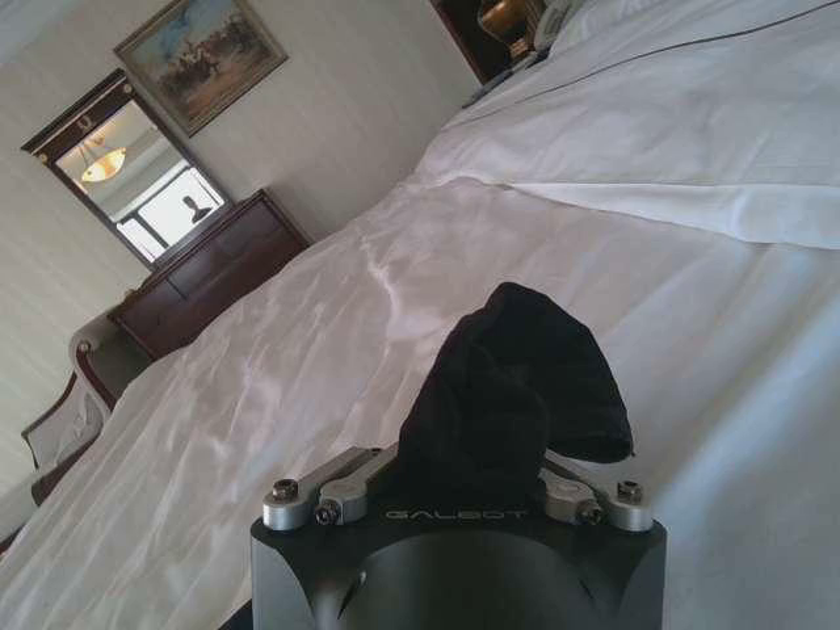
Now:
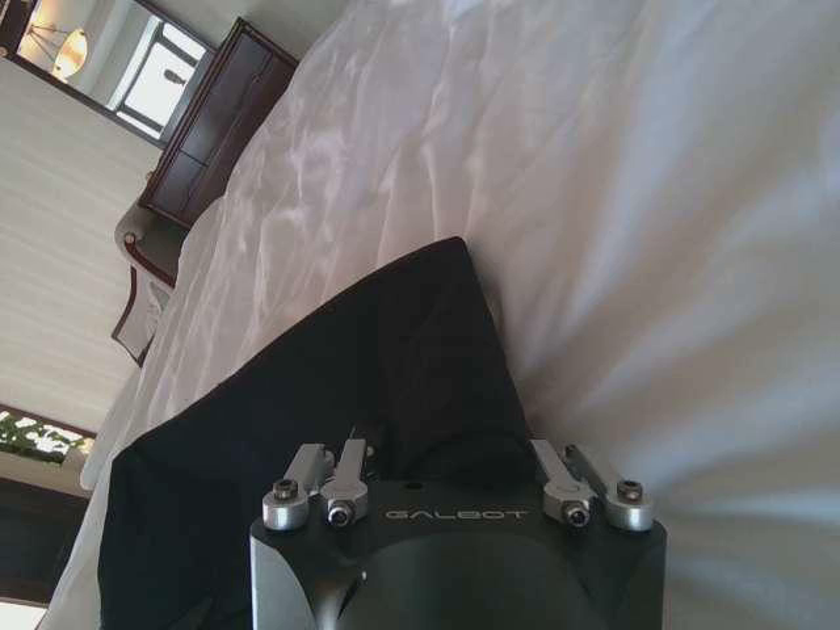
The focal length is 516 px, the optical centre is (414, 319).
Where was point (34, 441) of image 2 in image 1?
out of view
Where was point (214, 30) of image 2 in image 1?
[237, 188]
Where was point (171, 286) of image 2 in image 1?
[105, 402]
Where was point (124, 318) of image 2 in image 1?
[43, 418]
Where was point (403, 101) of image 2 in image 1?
[335, 394]
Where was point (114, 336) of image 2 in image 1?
[25, 434]
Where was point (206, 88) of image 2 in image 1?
[211, 235]
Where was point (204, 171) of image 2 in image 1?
[182, 303]
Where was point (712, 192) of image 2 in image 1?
out of view
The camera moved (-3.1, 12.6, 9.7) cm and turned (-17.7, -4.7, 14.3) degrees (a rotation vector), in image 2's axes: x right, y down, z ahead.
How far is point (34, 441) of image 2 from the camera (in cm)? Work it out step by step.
In image 1: out of view, so can't triangulate
Depth ~ 458.0 cm
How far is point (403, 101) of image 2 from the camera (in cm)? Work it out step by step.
In image 1: (335, 394)
Lens distortion: small
Without the rotation = (335, 394) rotated by (17.7, 4.7, -14.3) degrees = (379, 247)
Shift in y = 247 - 101 = 146 px
Pixels from centre = 247 - 319 = -72 px
Depth = (focal length * move down - pixels from centre * move ahead) / shift = (516 * 12.6 - (-72) * 9.7) / 146 = (6501.6 - (-698.4)) / 146 = 7200 / 146 = 49.3 cm
